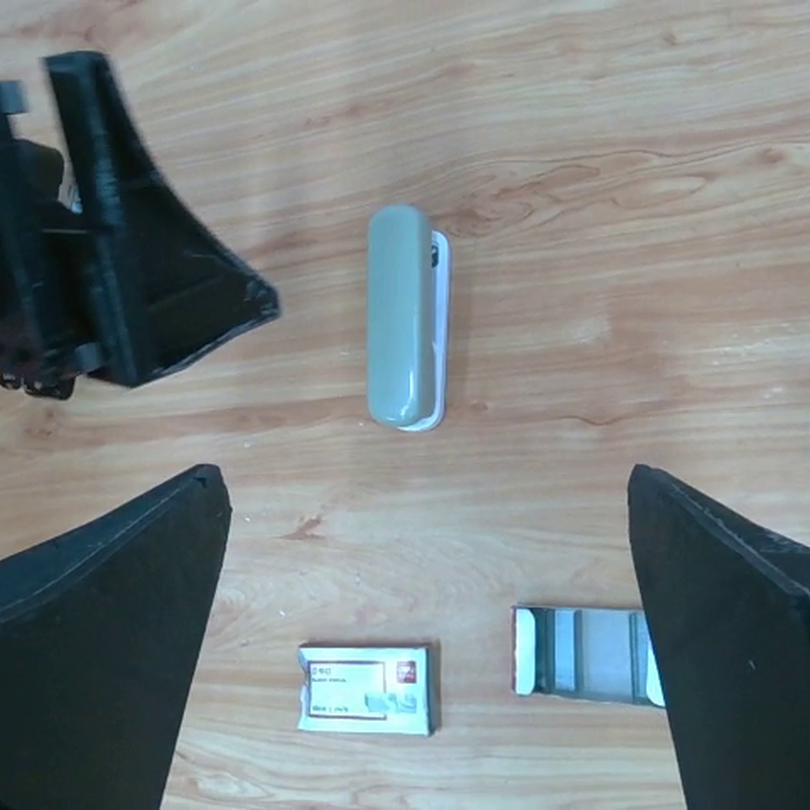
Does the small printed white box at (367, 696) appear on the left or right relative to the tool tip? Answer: Left.
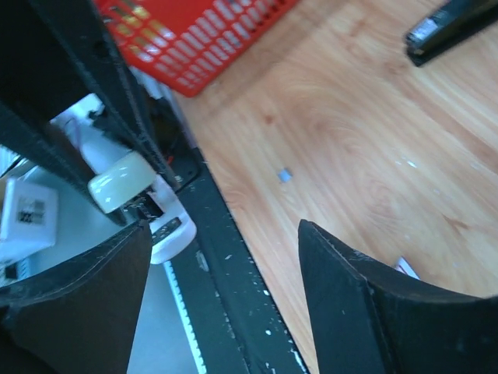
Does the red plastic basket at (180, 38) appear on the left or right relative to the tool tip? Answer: Left.
